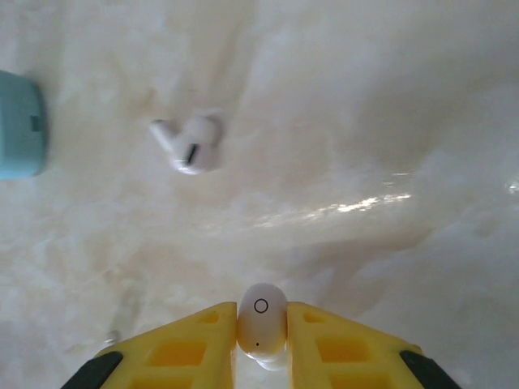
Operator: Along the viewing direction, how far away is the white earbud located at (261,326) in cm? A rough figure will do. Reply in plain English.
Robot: Looks like 9 centimeters.
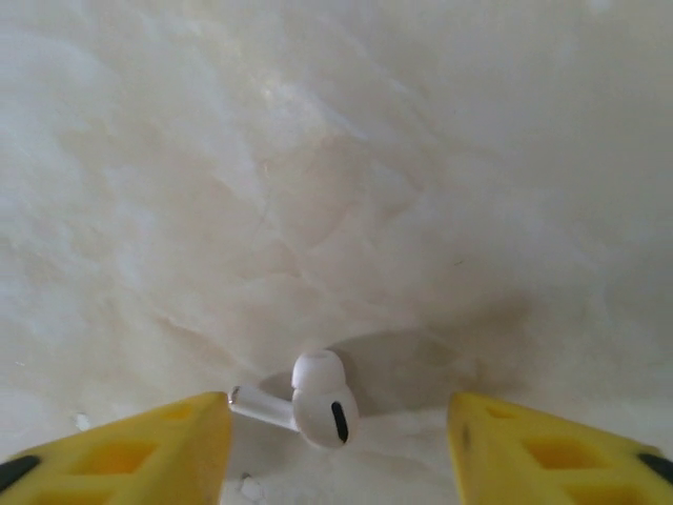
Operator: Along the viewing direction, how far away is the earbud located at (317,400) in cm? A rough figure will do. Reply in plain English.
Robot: Looks like 10 centimeters.
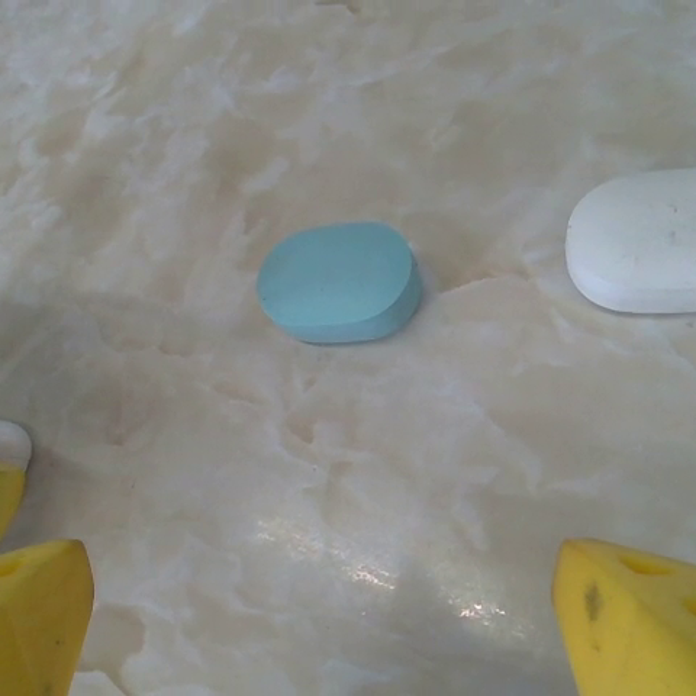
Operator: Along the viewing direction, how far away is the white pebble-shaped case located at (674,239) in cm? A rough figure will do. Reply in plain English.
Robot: Looks like 16 centimeters.
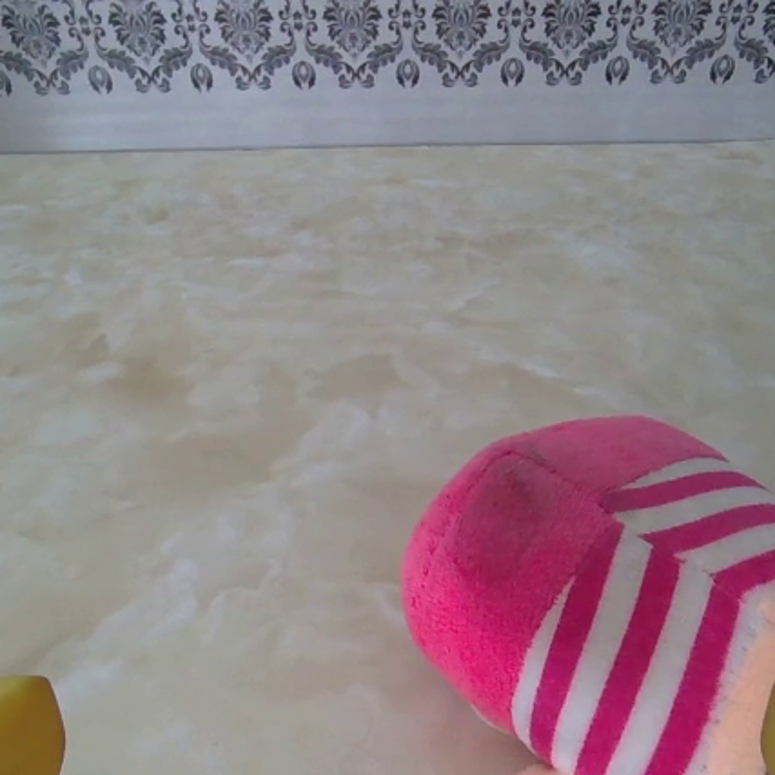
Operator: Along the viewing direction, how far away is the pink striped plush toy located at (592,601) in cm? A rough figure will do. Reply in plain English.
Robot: Looks like 14 centimeters.
